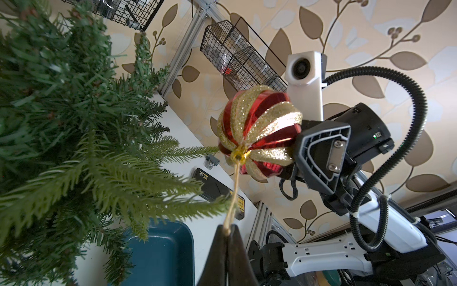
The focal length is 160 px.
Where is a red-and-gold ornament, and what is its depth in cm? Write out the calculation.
Location: (259, 121)
Edges: (219, 115), (291, 145)
Size in pixels = sqrt((291 - 219)^2 + (145 - 115)^2) = 78 px
Real size: about 6.9 cm
Distance = focal length * real size / size in pixels = 160 * 6.9 / 78 = 14.2 cm
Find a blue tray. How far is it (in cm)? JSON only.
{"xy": [162, 257], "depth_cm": 38.8}
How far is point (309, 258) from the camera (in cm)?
44.4
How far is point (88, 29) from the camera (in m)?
0.098
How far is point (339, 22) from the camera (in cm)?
49.9
